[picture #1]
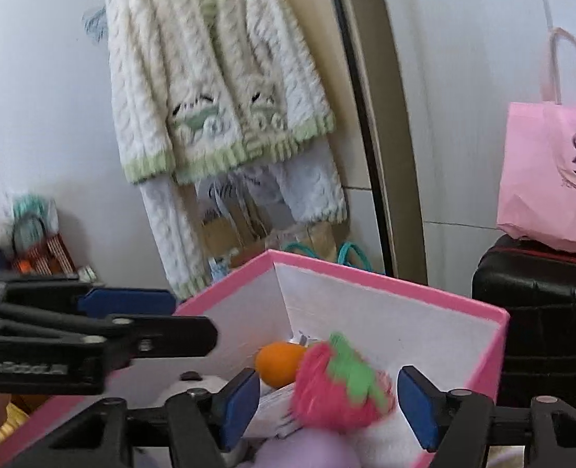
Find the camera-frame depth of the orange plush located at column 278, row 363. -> About 308 millimetres from the camera.
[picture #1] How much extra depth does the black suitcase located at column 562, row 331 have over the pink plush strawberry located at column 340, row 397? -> About 341 millimetres further away.
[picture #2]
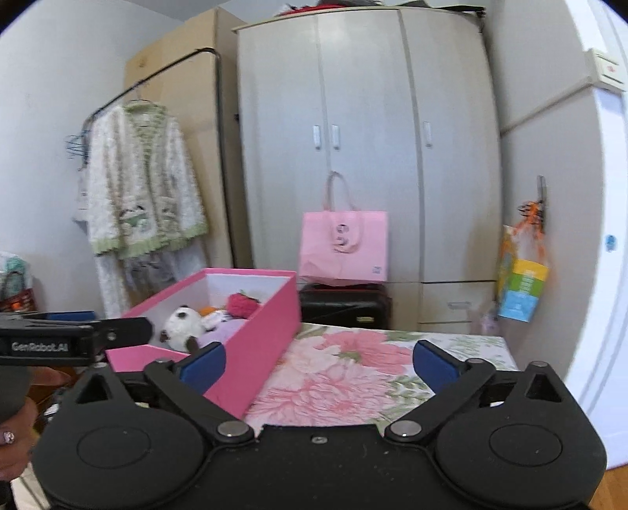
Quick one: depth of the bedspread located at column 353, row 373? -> I'd say 408 millimetres.
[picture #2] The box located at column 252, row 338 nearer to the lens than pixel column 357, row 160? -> yes
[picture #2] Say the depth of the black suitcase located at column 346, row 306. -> That's 986 millimetres.
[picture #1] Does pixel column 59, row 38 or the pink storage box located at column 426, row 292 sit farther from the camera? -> Pixel column 59, row 38 lies farther out.
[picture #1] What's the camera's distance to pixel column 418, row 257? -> Looks like 1229 millimetres.
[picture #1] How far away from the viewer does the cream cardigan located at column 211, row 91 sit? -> Somewhere near 866 millimetres.
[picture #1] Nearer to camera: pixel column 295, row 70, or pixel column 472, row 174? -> The nearer one is pixel column 472, row 174.
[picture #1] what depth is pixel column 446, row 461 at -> 57 millimetres, roughly.
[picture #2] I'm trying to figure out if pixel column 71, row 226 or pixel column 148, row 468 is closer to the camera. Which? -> Going with pixel column 148, row 468.
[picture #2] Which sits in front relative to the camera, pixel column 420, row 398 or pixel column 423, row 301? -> Pixel column 420, row 398, it seems.
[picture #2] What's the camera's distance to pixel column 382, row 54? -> Roughly 876 millimetres from the viewpoint.
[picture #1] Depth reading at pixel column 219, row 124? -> Maybe 888 millimetres.
